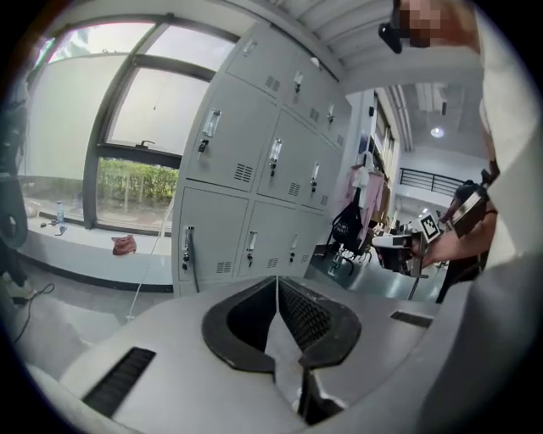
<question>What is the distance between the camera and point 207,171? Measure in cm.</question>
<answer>41.8 cm.</answer>
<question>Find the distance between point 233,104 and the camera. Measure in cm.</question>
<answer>It's about 38.0 cm away.</answer>
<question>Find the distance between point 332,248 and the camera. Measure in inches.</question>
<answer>Approximately 76.0 in.</answer>
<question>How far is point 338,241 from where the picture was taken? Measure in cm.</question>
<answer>It's about 137.0 cm away.</answer>
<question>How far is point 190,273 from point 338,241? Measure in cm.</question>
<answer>Estimated: 143.3 cm.</answer>
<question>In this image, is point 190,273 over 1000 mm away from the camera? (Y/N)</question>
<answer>N</answer>
